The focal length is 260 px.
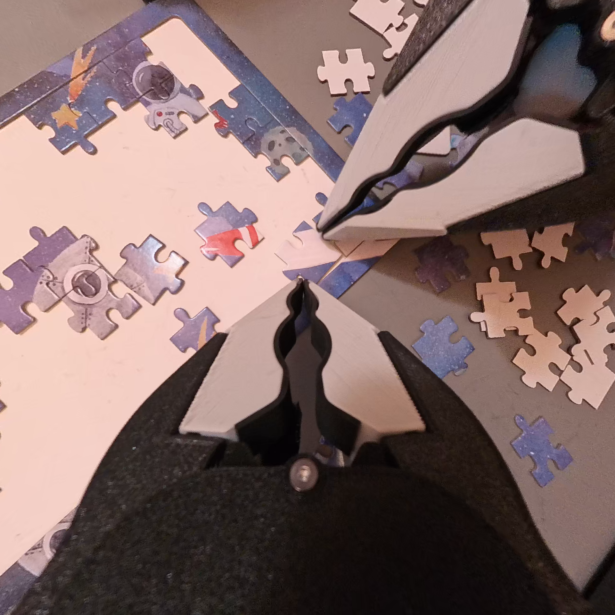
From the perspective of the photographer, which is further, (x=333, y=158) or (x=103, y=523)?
(x=333, y=158)

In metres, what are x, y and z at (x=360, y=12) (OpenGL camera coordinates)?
(0.037, 0.202, -0.177)

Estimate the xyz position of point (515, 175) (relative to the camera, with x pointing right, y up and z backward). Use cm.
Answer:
(7.1, 4.5, -8.8)

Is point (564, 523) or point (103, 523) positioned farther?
point (564, 523)

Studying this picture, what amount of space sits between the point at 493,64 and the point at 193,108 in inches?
6.21

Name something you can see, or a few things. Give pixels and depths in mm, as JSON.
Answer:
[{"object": "desk", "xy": [471, 416], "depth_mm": 67}, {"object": "blue-rimmed puzzle tray", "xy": [289, 110], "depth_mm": 166}]

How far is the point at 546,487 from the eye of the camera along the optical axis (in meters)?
0.156

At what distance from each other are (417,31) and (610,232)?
198 millimetres

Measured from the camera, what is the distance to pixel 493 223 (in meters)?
0.097

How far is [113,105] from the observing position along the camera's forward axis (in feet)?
0.511

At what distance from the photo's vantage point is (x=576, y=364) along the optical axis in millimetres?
167

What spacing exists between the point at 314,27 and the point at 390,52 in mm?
54

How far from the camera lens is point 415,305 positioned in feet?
0.530

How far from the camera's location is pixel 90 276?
144mm

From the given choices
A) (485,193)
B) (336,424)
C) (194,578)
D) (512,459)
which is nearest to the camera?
(194,578)

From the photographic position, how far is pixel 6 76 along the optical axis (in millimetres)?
150

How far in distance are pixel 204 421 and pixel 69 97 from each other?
0.210m

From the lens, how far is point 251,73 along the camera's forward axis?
0.543 ft
